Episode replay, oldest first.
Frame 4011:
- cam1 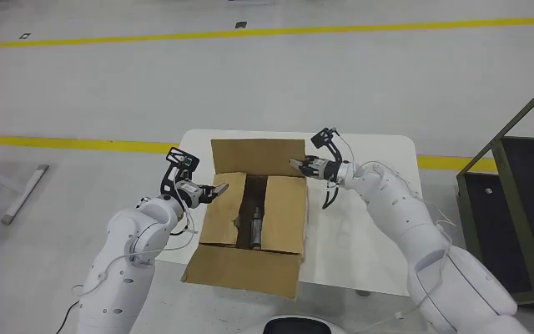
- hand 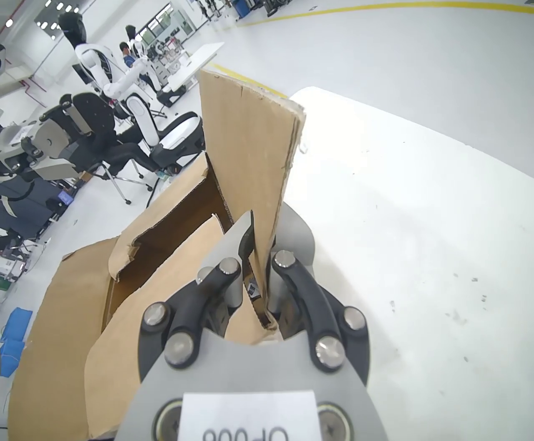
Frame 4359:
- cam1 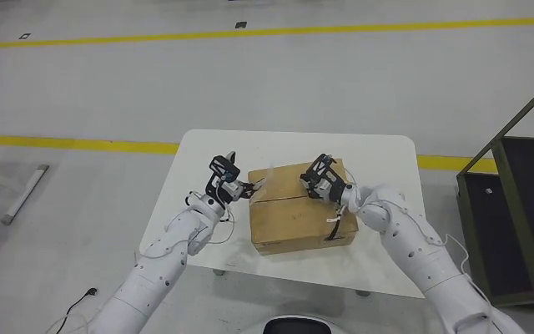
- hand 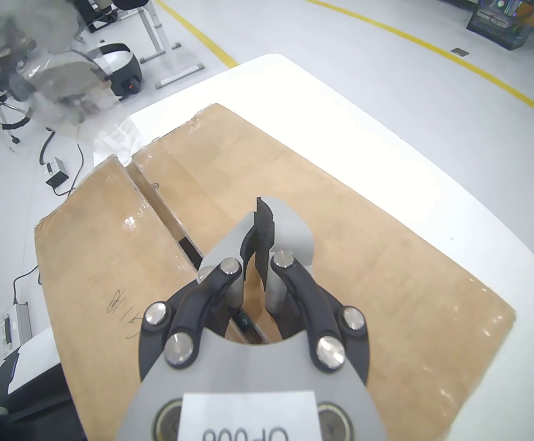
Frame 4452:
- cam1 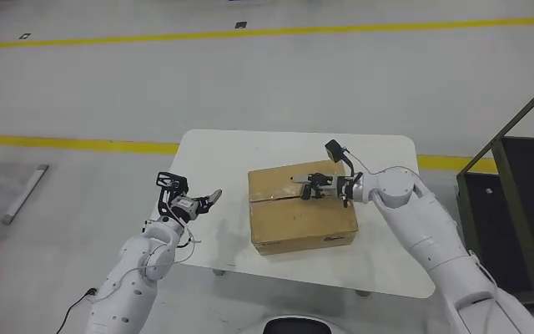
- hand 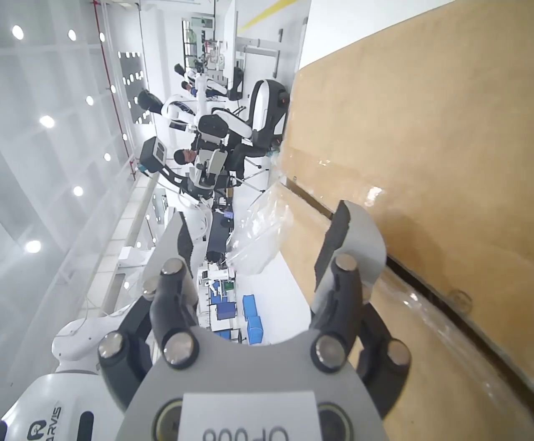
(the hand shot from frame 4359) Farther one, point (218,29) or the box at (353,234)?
Point (218,29) is further.
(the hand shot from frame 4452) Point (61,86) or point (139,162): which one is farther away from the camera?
Point (61,86) is further.
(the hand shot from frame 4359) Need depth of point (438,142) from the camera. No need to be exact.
That's 4 ft.
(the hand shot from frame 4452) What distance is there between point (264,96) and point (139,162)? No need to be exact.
My estimate is 6 ft.
